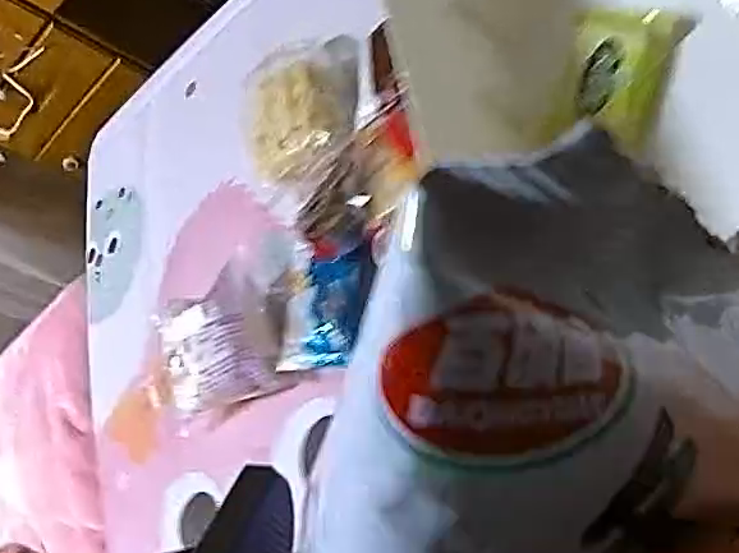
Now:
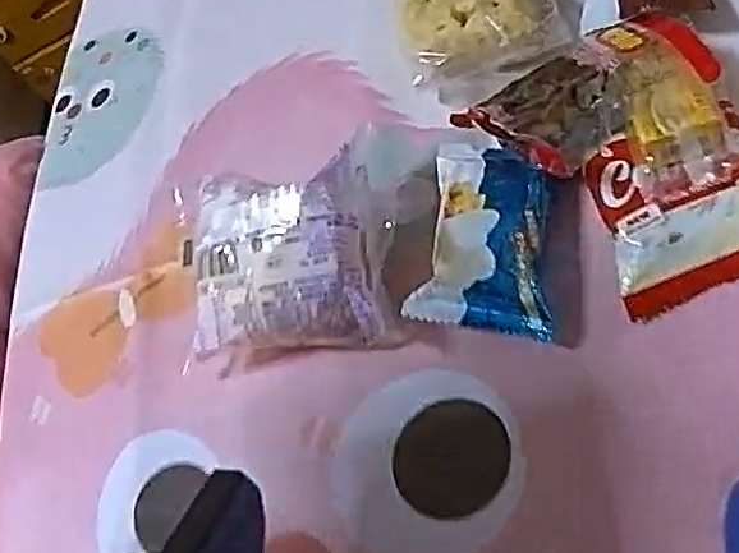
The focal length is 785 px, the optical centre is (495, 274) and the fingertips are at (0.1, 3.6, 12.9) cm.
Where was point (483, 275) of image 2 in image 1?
[310, 335]
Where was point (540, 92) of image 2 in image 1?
[326, 194]
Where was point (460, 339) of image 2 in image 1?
[323, 374]
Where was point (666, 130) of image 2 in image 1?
[390, 205]
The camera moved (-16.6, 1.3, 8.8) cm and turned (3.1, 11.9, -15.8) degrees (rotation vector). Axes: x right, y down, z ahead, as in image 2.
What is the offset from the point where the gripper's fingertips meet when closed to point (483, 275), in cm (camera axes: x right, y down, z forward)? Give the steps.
In image 1: (310, 335)
Lens distortion: small
Corrected for the turn = (310, 335) rotated by (-3.1, -11.9, 15.8) degrees = (110, 303)
Parallax in x = 110 − 483 = -373 px
Pixels from centre = 110 − 495 = -385 px
Depth = (focal length × move right − pixels from centre × move ahead) ÷ parallax = (785 × (-16.6) − (-385) × 8.8) ÷ (-373) = (-13031 − (-3388)) ÷ (-373) = -9643 ÷ (-373) = 25.9 cm
Right of the camera = (x − centre x) × depth ÷ focal length = (483 − 495) × 25.9 ÷ 785 = -0.4 cm
Down from the camera = (y − centre y) × depth ÷ focal length = (275 − 274) × 25.9 ÷ 785 = 0.0 cm
Offset = (right, down, depth) − fingertips = (-0.4, 0.0, 25.9) − (0.1, 3.6, 12.9) = (-0.5, -3.6, 13.0) cm
Is that point where the fingertips would close? no
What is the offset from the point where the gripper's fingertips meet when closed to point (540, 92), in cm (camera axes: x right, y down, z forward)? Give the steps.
In image 1: (326, 194)
Lens distortion: small
Corrected for the turn = (326, 194) rotated by (-3.1, -11.9, 15.8) degrees = (173, 164)
Parallax in x = 173 − 540 = -367 px
Pixels from centre = 173 − 495 = -322 px
Depth = (focal length × move right − pixels from centre × move ahead) ÷ parallax = (785 × (-16.6) − (-322) × 8.8) ÷ (-367) = (-13031 − (-2833.6)) ÷ (-367) = -10197.4 ÷ (-367) = 27.8 cm
Right of the camera ≈ 1.6 cm
Down from the camera ≈ -6.6 cm
Offset = (right, down, depth) − fingertips = (1.6, -6.6, 27.8) − (0.1, 3.6, 12.9) = (1.5, -10.2, 14.9) cm
Is that point where the fingertips would close? no
